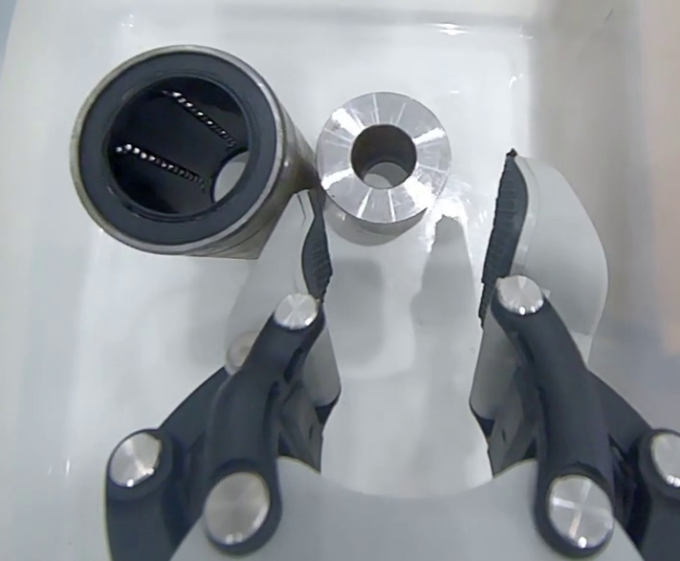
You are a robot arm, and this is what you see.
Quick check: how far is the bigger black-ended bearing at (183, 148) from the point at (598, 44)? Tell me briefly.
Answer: 13.2 centimeters or so.
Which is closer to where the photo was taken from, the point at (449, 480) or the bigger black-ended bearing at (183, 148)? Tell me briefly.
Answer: The closer one is the bigger black-ended bearing at (183, 148).
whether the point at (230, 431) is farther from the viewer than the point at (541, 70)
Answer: no
